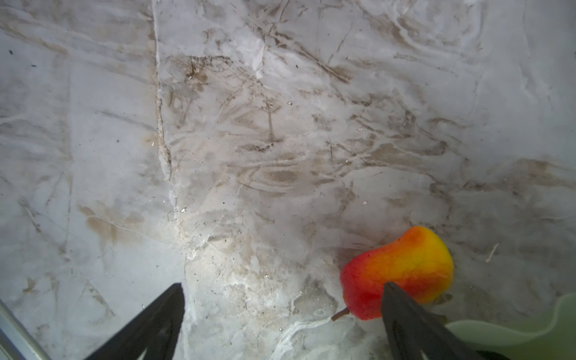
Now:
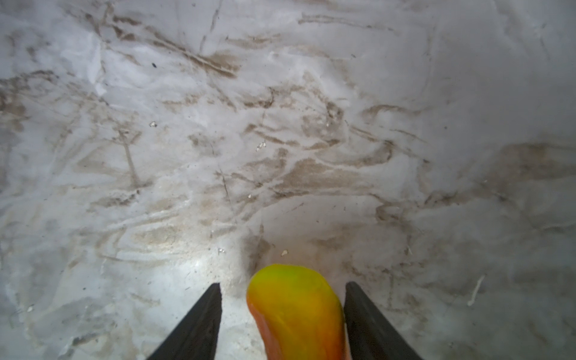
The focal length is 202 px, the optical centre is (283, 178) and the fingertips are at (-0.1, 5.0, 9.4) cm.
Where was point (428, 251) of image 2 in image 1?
[462, 219]
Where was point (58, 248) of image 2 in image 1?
[211, 172]
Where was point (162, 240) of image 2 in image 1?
[283, 179]
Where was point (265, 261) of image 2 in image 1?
[351, 206]
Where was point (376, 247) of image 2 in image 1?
[427, 210]
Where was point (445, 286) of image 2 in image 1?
[471, 245]
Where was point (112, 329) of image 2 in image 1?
[237, 234]
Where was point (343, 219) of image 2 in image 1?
[407, 187]
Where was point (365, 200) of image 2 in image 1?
[423, 177]
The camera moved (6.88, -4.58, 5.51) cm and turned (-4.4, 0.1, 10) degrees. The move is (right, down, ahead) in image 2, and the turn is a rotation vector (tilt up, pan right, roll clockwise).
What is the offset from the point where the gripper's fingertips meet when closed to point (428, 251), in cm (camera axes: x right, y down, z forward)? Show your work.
Same point in image 1: (462, 219)
Lens distortion: small
Corrected for the turn = (462, 219) rotated by (4.4, -0.1, -10) degrees = (463, 172)
Shift in y = 172 - 251 = -79 px
Pixels from centre = 172 - 178 = -6 px
Depth = (focal length × move down - pixels from centre × move ahead) / shift = (202 × (-4.58) - (-6) × 5.51) / (-79) = (-925.16 - (-33.06)) / (-79) = -892.1 / (-79) = 11.3 cm
Right of the camera ≈ 8.1 cm
Down from the camera ≈ 3.9 cm
From the fingertips = (right, down, depth) - fingertips = (8.1, 3.9, 11.3) - (-0.1, 5.0, 9.4) = (8.2, -1.1, 1.9) cm
Between the fingers? no
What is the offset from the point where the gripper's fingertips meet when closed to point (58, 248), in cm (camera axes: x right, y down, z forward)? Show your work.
Same point in image 1: (211, 172)
Lens distortion: small
Corrected for the turn = (211, 172) rotated by (4.4, -0.1, -10) degrees = (209, 169)
Shift in x = 209 - 58 = 151 px
Pixels from centre = 209 - 283 = -74 px
Depth = (focal length × move right - pixels from centre × move ahead) / shift = (202 × 6.88 - (-74) × 5.51) / 151 = (1389.76 - (-407.74)) / 151 = 1797.5 / 151 = 11.9 cm
Right of the camera ≈ -13.3 cm
Down from the camera ≈ 3.9 cm
From the fingertips = (right, down, depth) - fingertips = (-13.3, 3.9, 11.9) - (-0.1, 5.0, 9.4) = (-13.2, -1.1, 2.5) cm
Between the fingers? no
